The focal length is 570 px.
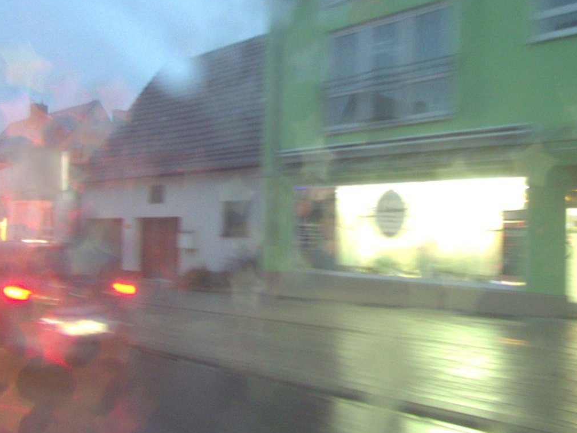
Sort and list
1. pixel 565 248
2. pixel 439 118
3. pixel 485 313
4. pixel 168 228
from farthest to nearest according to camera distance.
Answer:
pixel 168 228 → pixel 439 118 → pixel 485 313 → pixel 565 248

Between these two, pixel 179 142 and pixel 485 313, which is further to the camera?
pixel 179 142

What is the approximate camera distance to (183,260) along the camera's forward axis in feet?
57.5

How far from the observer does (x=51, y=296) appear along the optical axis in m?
6.29

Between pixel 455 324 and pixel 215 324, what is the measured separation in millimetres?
8336

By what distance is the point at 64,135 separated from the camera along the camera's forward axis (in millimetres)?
47008

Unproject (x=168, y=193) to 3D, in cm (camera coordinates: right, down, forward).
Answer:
(-382, -69, 1812)

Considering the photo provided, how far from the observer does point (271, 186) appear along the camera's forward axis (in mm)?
13485

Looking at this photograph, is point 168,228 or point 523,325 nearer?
point 523,325

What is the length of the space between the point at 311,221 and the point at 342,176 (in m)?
1.32

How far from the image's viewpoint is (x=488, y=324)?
9613mm

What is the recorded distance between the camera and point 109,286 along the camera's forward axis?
696cm

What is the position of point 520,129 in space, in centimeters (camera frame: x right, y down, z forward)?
(387, -142, 956)

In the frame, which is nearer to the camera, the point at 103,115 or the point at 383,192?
the point at 383,192

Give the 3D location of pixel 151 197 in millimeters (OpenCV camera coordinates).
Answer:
(-4516, -594, 18864)

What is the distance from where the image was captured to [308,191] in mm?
12813

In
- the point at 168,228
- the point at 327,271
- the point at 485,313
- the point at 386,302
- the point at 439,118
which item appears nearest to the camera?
the point at 485,313

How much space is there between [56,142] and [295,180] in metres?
39.2

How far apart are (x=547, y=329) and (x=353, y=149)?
4871 mm

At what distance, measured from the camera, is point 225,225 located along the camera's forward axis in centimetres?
1655

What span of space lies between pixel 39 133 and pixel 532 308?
4663 centimetres

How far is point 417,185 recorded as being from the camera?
11062 mm

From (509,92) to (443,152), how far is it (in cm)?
147
